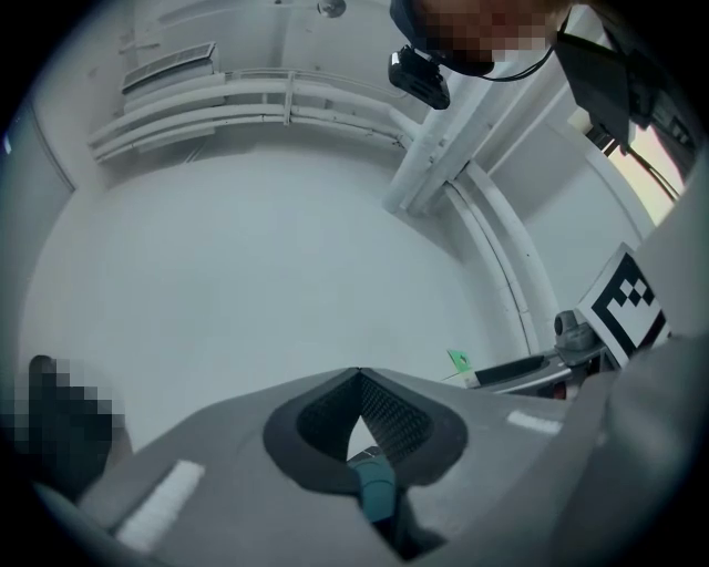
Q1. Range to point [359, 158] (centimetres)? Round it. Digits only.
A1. 129

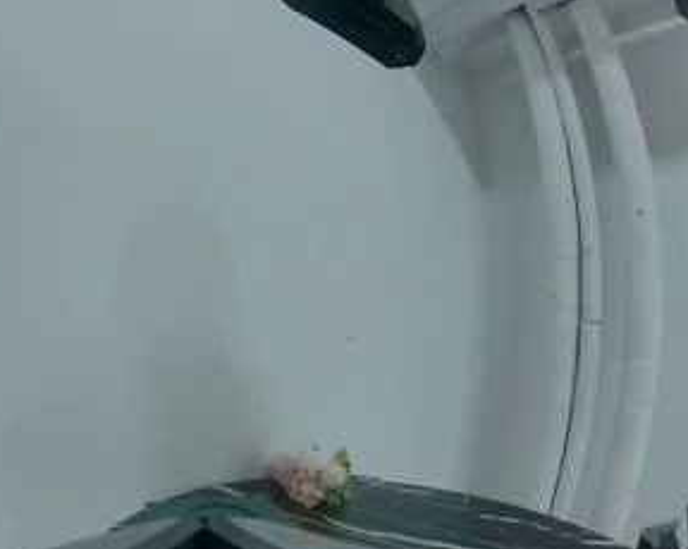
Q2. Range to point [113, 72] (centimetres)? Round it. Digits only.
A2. 46

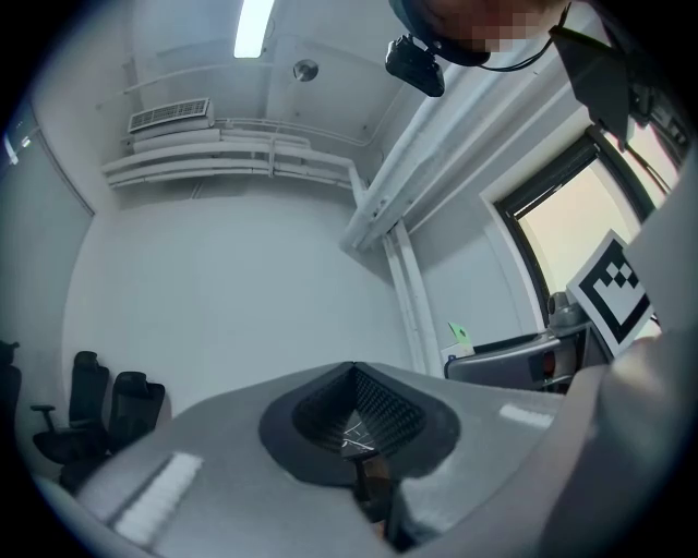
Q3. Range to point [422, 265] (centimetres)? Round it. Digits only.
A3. 128

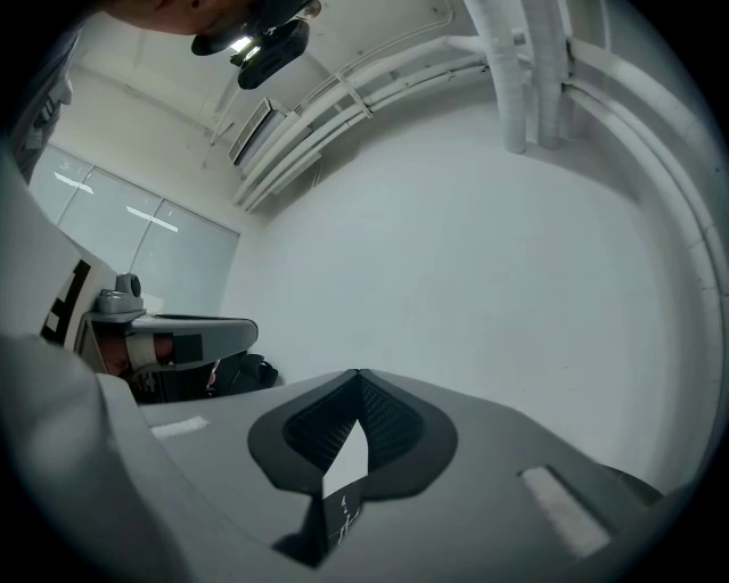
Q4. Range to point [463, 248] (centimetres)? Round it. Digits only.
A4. 61

